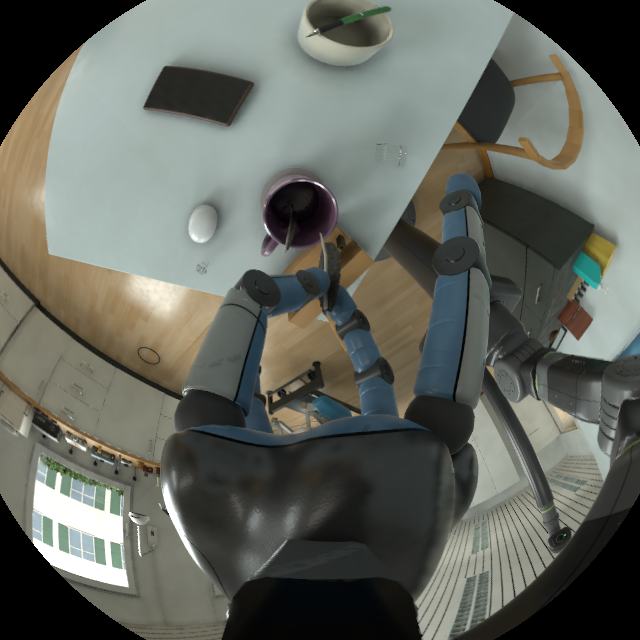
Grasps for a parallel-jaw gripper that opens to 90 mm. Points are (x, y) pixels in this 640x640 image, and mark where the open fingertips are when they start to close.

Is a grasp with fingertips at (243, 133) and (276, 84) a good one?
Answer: No

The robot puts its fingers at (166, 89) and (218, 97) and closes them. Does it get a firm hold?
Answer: No

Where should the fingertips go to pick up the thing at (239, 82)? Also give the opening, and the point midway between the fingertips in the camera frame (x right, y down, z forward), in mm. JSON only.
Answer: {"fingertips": [[181, 120], [209, 68]], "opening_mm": 90, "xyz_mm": [-173, -313, 148]}

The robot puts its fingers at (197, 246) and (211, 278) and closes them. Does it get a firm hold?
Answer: Yes

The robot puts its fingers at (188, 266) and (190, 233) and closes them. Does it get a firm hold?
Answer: No

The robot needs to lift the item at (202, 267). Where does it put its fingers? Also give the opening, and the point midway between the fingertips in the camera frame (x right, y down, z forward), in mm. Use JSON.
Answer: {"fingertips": [[195, 258], [214, 268]], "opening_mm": 39, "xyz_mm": [-194, -95, 327]}

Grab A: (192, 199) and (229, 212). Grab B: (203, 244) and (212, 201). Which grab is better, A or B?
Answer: B

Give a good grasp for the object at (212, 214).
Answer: [[186, 216], [222, 229]]

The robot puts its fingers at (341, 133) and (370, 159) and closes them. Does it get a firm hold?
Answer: No

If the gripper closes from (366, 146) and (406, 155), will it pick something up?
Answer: Yes

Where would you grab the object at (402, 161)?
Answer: [[370, 172], [403, 139]]

